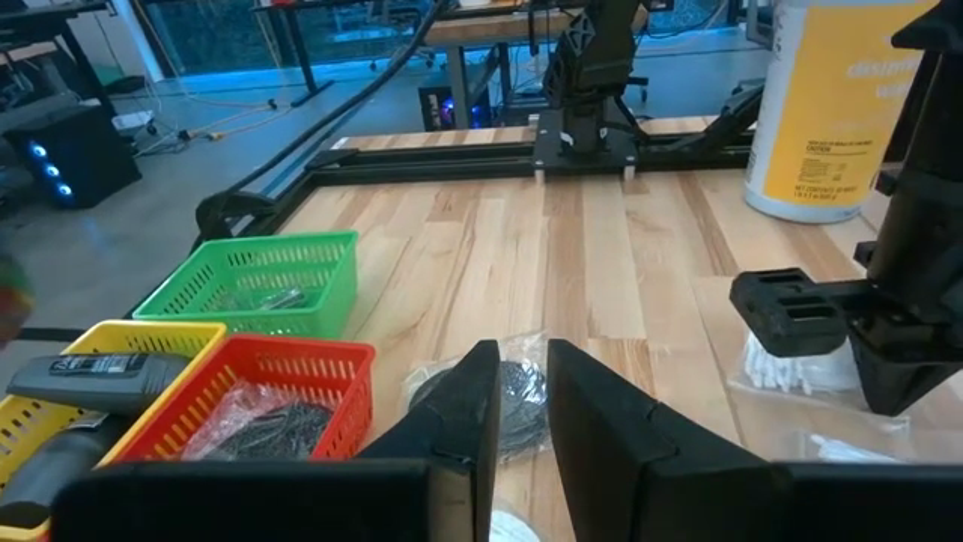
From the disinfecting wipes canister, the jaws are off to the left as seen in the photo.
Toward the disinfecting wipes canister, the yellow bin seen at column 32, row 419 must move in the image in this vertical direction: up.
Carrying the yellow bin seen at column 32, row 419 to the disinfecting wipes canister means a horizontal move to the right in the frame.
